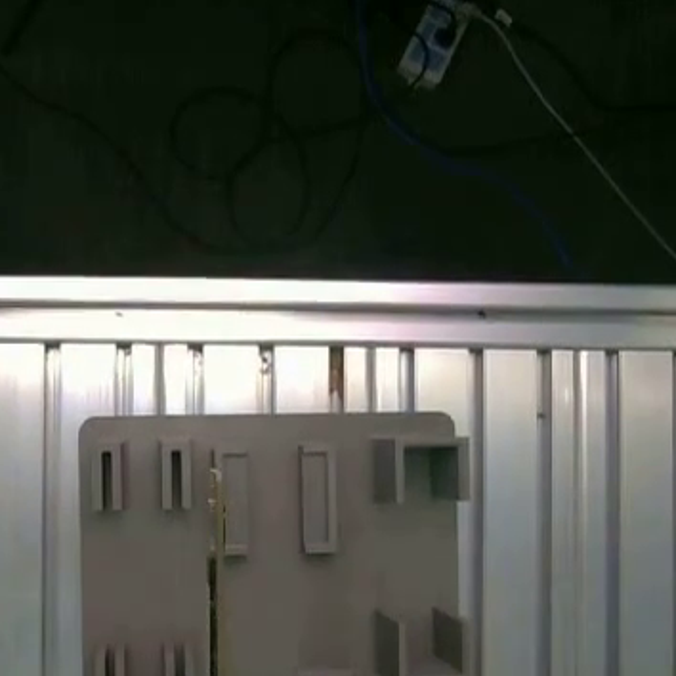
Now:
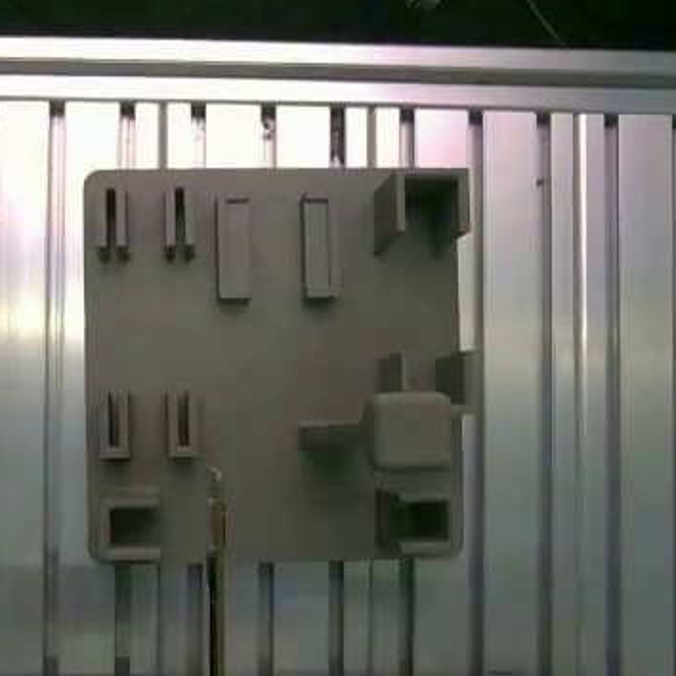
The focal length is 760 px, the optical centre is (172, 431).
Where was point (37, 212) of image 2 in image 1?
[32, 456]
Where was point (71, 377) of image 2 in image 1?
[67, 623]
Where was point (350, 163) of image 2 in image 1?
[349, 402]
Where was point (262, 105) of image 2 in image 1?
[260, 345]
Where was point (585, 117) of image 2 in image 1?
[585, 353]
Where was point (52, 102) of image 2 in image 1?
[47, 343]
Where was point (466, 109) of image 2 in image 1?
[466, 347]
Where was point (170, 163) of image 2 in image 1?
[168, 405]
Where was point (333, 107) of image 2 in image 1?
[331, 346]
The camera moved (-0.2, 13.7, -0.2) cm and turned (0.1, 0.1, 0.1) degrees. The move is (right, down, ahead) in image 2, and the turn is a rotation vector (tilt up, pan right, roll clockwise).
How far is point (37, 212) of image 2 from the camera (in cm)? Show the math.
In image 1: (32, 456)
Lens distortion: small
With the camera's turn undone = (32, 456) rotated by (-0.1, -0.1, -0.1) degrees = (31, 458)
Shift in y = 458 - 212 = 246 px
Pixels from centre = 458 - 431 = 27 px
Depth = (focal length · move down - pixels from centre · move ahead) / shift = (760 · 13.7 - 27 · (-0.2)) / 246 = (10412 - (-5.4)) / 246 = 10417.4 / 246 = 42.3 cm
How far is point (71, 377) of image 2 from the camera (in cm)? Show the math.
In image 1: (67, 623)
Lens distortion: small
With the camera's turn undone = (67, 623) rotated by (-0.1, -0.1, -0.1) degrees = (66, 625)
Shift in y = 625 - 377 = 248 px
Pixels from centre = 625 - 431 = 194 px
Depth = (focal length · move down - pixels from centre · move ahead) / shift = (760 · 13.7 - 194 · (-0.2)) / 248 = (10412 - (-38.8)) / 248 = 10450.8 / 248 = 42.1 cm
